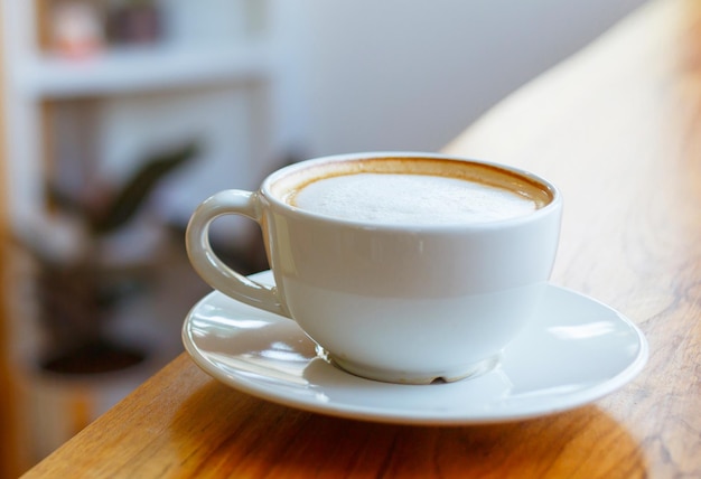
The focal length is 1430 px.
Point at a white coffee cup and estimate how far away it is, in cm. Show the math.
Position in the image: (395, 260)
Edges: (187, 243), (550, 270)
Apparent size = √((550 - 187)² + (270 - 243)²) = 364 px
Actual size ≈ 11.7 cm
Distance = focal length × actual size / apparent size = 1430 × 11.7 / 364 = 46.0 cm
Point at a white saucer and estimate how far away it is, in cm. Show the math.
Position in the image: (505, 393)
Edges: (196, 363), (639, 369)
Apparent size = √((639 - 196)² + (369 - 363)²) = 443 px
Actual size ≈ 14.7 cm
Distance = focal length × actual size / apparent size = 1430 × 14.7 / 443 = 47.5 cm
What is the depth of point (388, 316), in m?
0.45
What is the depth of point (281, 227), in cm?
46.7
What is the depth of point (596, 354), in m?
0.48
